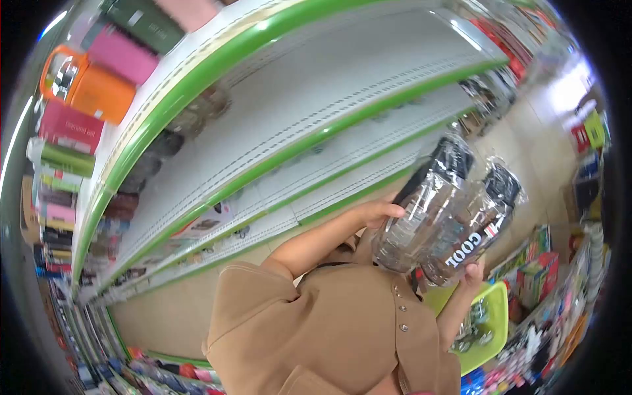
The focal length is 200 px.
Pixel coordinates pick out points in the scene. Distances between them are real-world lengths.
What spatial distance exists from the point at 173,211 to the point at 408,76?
2.719 feet

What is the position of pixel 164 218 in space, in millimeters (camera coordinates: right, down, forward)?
(-515, 74, 591)

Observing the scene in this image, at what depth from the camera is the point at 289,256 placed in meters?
0.373

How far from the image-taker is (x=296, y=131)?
48.4 cm

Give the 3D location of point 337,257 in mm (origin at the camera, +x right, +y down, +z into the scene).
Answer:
(69, 138, 455)

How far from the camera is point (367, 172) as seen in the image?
1.168 m

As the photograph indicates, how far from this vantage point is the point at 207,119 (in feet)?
1.838

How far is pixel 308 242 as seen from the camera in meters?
0.376

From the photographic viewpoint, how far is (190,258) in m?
1.330

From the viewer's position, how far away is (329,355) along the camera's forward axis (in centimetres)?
14.5

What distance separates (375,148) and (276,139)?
19.80 inches

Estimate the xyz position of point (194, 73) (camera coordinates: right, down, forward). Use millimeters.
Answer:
(-131, -145, 174)

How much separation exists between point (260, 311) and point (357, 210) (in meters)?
0.244

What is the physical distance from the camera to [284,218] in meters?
1.270

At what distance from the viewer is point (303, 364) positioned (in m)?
0.130

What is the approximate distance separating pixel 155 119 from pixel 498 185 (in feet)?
1.602
